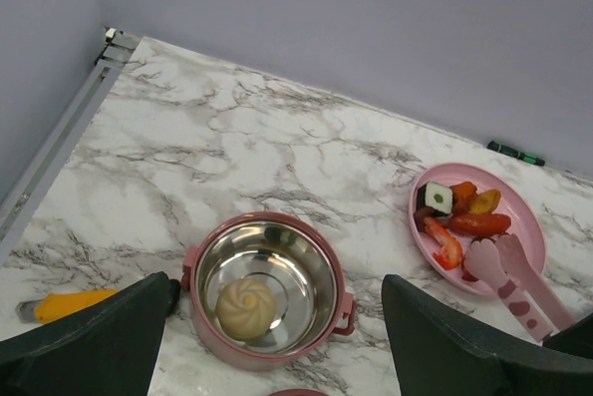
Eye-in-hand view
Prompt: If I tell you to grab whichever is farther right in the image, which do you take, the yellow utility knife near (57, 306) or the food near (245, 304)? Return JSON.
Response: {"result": "the food"}

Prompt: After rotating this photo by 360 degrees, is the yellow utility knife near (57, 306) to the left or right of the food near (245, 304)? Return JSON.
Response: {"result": "left"}

